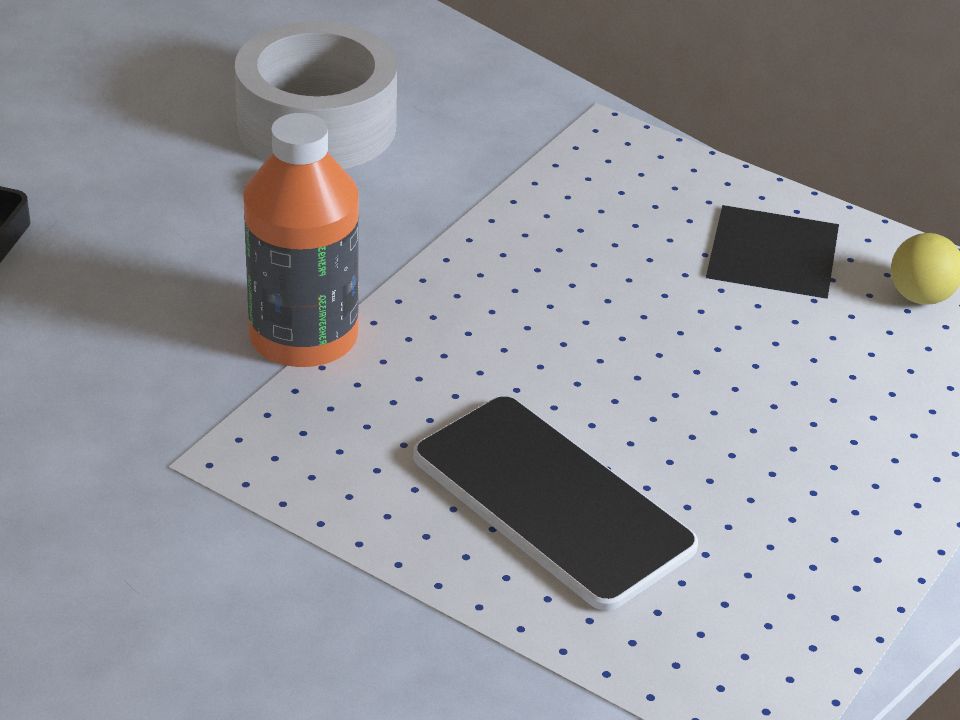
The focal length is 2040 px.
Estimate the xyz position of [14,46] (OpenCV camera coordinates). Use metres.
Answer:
(-0.321, -0.216, 1.403)

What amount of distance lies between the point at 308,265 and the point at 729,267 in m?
0.278

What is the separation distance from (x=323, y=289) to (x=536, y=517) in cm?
17.9

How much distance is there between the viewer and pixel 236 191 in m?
1.286

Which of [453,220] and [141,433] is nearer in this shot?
[141,433]

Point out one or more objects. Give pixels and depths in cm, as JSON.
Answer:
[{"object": "ball", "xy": [926, 268], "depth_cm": 119.6}, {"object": "phone", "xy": [556, 502], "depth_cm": 107.1}]

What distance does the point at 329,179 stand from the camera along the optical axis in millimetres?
1098

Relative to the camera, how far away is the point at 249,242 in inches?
44.13

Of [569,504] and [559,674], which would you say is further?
[569,504]

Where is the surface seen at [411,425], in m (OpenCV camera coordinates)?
(-0.038, 0.036, 1.125)

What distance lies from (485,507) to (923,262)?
1.045 feet

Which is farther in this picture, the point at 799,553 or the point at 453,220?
the point at 453,220

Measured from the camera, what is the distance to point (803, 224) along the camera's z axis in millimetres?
1277

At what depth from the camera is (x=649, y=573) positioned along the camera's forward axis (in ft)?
3.396

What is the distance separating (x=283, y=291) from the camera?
44.24 inches

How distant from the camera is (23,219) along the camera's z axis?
1239 millimetres

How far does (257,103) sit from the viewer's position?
1.287 meters

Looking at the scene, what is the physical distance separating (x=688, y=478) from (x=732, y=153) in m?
0.626
